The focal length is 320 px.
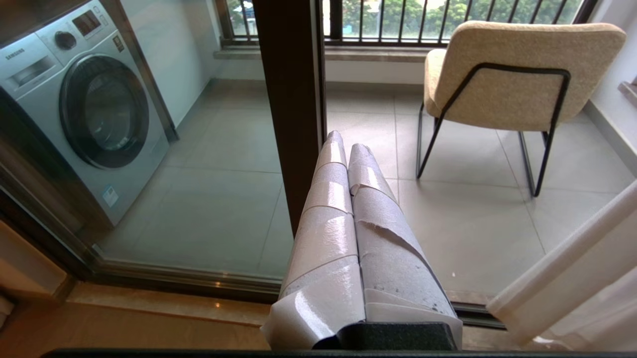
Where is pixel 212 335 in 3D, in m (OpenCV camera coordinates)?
(-0.376, 0.540, 1.147)

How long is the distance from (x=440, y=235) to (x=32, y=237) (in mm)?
1568

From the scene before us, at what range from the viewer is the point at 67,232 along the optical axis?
1.095 metres

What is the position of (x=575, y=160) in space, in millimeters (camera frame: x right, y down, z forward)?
(1377, -136, 1674)

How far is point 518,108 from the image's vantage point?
1.149m

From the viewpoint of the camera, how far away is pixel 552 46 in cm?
93.1

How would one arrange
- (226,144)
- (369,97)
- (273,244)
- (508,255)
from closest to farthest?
(226,144) → (273,244) → (508,255) → (369,97)

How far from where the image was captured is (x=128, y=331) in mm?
1171

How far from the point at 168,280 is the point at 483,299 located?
1220 mm

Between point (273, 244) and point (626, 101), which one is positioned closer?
point (273, 244)

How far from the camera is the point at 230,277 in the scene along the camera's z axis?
1203mm

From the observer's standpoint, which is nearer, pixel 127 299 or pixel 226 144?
pixel 226 144

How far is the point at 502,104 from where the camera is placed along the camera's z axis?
1.162 metres

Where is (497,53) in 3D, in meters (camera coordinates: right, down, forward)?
(0.580, -0.423, 1.009)

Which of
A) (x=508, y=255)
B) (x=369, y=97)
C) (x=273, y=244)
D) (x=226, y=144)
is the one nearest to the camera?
(x=226, y=144)

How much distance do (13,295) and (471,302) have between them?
1.799m

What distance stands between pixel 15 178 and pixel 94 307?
1.992 feet

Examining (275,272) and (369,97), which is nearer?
(275,272)

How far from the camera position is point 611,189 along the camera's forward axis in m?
1.530

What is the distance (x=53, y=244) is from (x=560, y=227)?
2055mm

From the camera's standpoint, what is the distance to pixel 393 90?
2223mm

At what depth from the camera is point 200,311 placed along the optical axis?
47.49 inches

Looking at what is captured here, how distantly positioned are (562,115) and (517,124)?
0.143m
